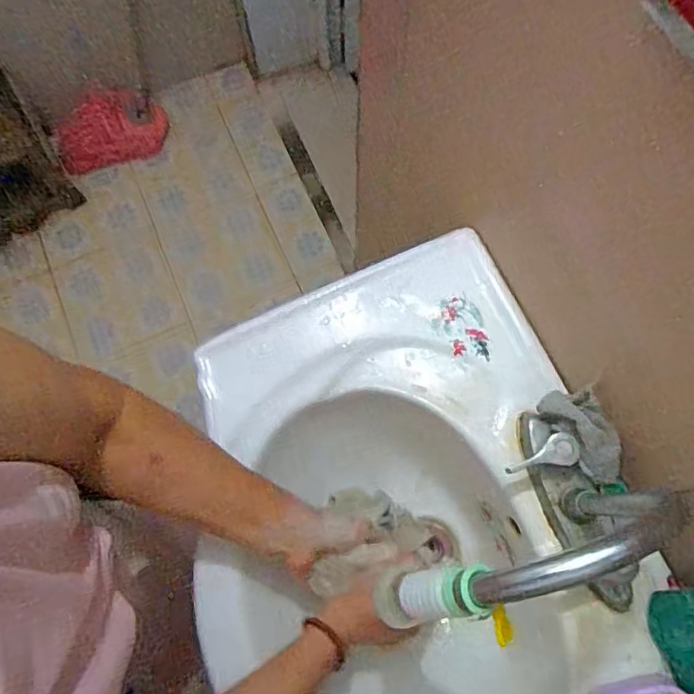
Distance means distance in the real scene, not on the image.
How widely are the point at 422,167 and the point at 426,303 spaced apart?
1.046m

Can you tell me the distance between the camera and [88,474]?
38.0 centimetres

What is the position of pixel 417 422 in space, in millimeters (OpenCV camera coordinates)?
(85, 91, 651)

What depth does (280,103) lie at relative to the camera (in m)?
1.440

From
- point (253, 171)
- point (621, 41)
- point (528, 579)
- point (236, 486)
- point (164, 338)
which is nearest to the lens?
point (528, 579)

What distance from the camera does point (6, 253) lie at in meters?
1.355

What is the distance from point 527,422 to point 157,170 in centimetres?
129.5

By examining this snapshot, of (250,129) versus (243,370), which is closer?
(243,370)

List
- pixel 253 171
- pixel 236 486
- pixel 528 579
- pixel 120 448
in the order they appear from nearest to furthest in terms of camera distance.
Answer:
pixel 528 579
pixel 120 448
pixel 236 486
pixel 253 171

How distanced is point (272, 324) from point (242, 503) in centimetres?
19.3

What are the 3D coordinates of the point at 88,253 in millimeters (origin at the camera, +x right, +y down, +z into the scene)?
(-705, -256, 1468)

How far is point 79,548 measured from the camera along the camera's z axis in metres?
0.349

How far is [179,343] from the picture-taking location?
1307 millimetres

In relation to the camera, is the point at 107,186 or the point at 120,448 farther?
the point at 107,186

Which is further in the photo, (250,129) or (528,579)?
(250,129)

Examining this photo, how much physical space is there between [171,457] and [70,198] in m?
1.285

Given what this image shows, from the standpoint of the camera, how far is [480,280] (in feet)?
1.878

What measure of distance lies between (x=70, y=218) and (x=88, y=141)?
0.680ft

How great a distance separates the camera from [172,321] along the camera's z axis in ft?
4.584

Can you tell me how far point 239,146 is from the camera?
1464mm

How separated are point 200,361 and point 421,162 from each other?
114.3 cm

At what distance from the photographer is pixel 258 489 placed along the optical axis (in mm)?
464

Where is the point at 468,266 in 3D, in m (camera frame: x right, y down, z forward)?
(0.130, -0.086, 0.575)
